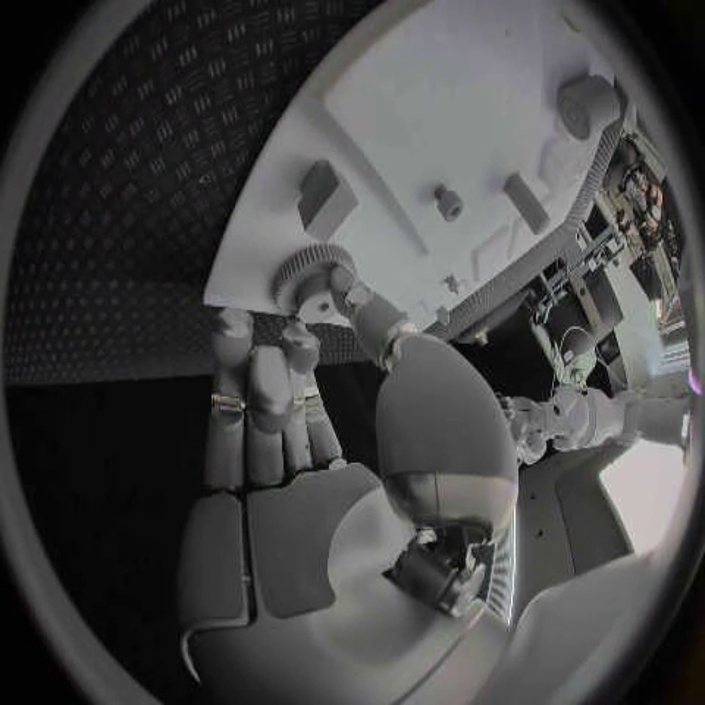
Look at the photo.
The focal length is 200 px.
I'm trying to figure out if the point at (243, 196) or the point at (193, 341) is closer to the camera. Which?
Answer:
Should be the point at (243, 196).
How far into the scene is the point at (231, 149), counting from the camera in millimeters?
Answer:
About 56 mm.
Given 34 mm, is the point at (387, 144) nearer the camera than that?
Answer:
No.
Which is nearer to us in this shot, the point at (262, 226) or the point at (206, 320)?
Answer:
The point at (262, 226) is the nearer one.
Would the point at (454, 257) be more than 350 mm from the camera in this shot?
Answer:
No.
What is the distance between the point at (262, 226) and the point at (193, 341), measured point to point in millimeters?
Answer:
It's about 104 mm.
